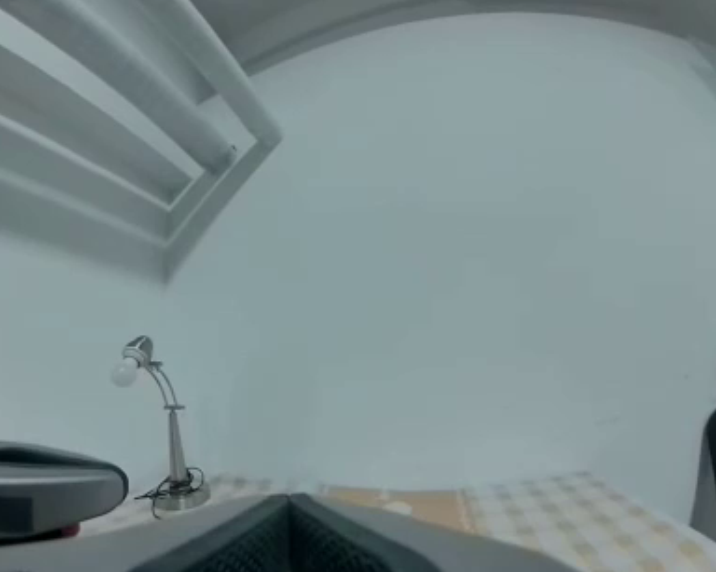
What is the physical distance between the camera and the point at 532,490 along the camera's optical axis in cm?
47.4

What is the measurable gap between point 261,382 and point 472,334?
56.3 centimetres

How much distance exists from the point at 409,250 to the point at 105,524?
96.8cm

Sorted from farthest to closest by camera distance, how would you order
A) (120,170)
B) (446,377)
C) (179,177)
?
(179,177) > (120,170) > (446,377)

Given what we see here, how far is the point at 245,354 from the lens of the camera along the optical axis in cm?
75.1

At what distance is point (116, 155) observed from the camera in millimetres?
787

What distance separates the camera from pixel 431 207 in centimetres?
78.1

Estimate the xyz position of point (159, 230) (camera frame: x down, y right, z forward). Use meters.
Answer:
(-0.263, -0.766, 0.956)

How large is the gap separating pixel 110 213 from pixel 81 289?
320 millimetres

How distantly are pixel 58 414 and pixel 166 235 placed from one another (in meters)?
0.782

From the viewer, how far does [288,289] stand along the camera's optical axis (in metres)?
0.788

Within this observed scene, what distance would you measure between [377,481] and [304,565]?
0.646 m

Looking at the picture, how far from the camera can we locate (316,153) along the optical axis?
3.023ft

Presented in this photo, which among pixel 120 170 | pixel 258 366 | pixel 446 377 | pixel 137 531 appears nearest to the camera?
pixel 137 531

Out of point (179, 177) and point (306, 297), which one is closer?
point (306, 297)

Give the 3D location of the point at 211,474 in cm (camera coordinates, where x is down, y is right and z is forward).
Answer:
(54.7, -41.4, 62.0)

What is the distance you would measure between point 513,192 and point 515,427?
587 mm

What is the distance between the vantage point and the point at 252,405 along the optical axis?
699 mm

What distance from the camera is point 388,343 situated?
0.691m

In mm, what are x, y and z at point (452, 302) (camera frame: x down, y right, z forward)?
(36, 228, 695)

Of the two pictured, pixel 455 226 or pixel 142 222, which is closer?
pixel 455 226

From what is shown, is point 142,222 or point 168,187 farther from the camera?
point 168,187

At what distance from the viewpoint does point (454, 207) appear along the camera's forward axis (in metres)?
0.770
